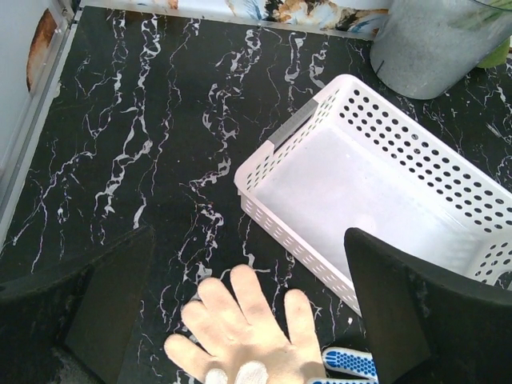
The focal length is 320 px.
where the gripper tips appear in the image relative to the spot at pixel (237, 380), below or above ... above
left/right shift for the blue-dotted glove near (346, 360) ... 0.104 meters to the right
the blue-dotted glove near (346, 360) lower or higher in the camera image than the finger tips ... lower
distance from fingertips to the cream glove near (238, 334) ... 0.234 meters
